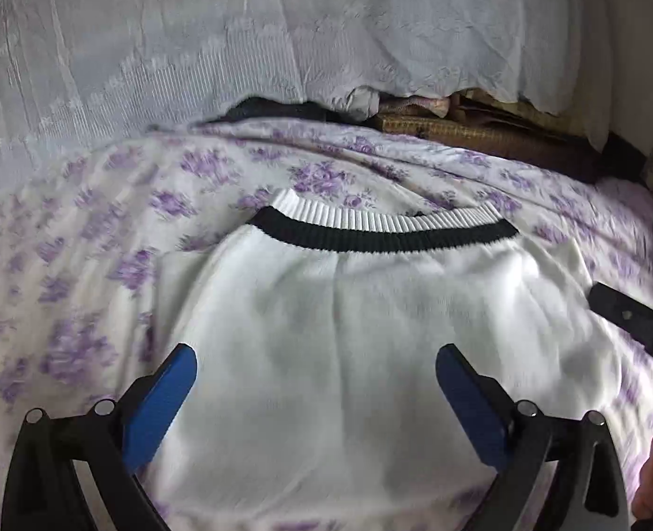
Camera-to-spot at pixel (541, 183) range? 0.329 m
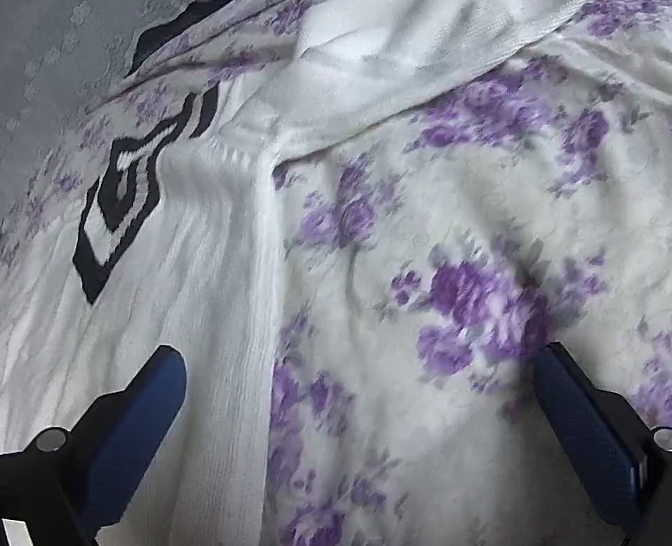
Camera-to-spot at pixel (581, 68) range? 0.143 m
